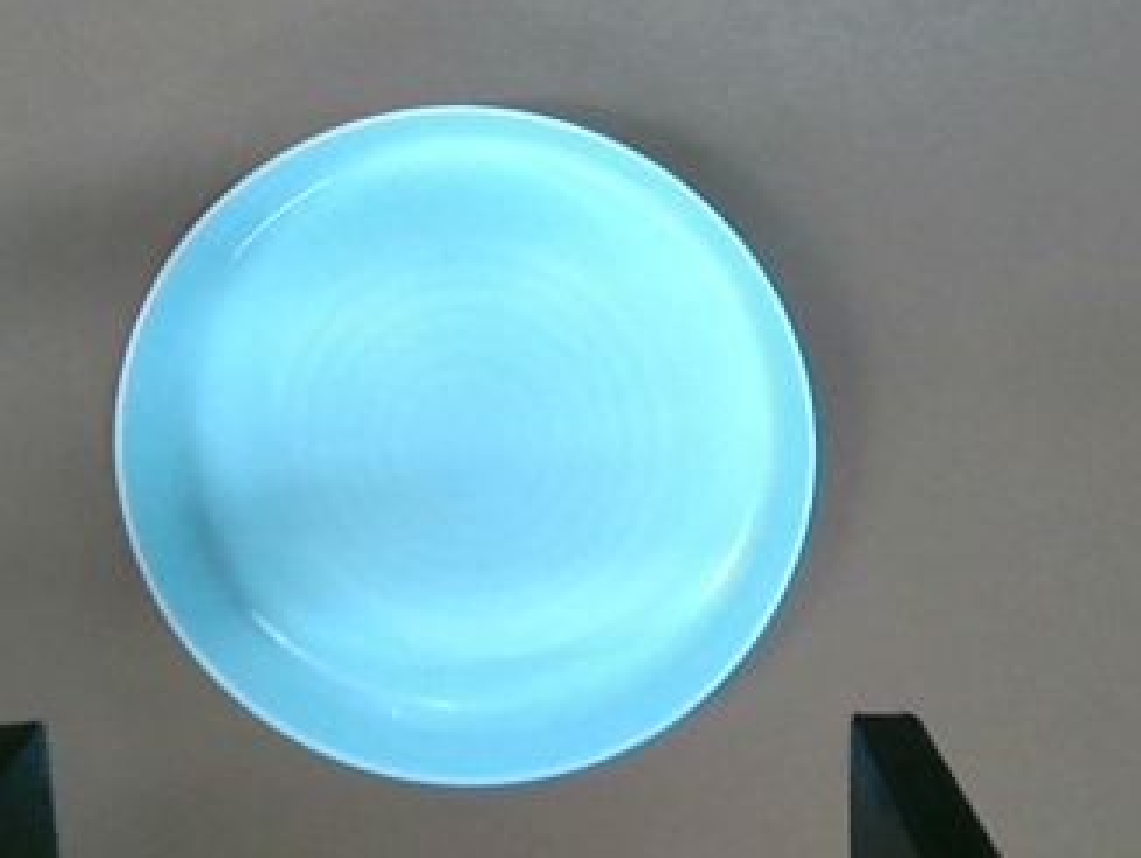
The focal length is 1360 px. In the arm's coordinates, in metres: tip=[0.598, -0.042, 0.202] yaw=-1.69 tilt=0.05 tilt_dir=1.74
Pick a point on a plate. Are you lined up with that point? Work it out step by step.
Plate: pixel (467, 429)
Where the gripper would land: (530, 365)
Offset right in the picture: about -0.018 m
Offset up in the picture: about -0.018 m
Picture right, in the arm's axes = (cos(yaw), sin(yaw)) = (cos(-1.69), sin(-1.69)) = (-0.119, -0.993)
Picture up, in the arm's axes = (-sin(yaw), cos(yaw)) = (0.993, -0.119)
Move = offset right * picture right + offset up * picture up = -0.018 * (-0.119, -0.993) + (-0.018) * (0.993, -0.119) = (-0.016, 0.020) m
Target = tip + move = (0.598, -0.042) + (-0.016, 0.020) = (0.582, -0.022) m
Distance to move = sqrt((-0.016)^2 + 0.020^2) = 0.026 m
Lined up (within 0.02 m)? 0.026 >= 0.02, so no
